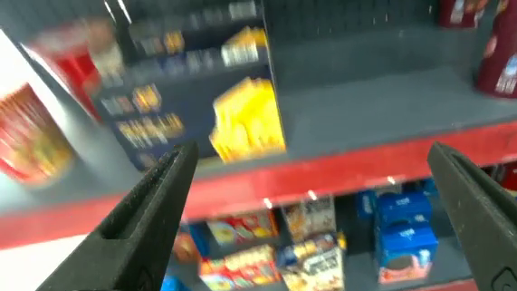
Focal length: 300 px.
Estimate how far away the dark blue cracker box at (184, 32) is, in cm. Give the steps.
True size ≈ 15.8 cm
Edge pixels: (133, 43), (261, 17)
Apparent size = √((261 - 133)² + (43 - 17)²) = 131 px
Distance = focal length × true size / apparent size = 300 × 15.8 / 131 = 36.2 cm
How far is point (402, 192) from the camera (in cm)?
61.2
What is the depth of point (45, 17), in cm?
44.0
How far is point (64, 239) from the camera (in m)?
0.33
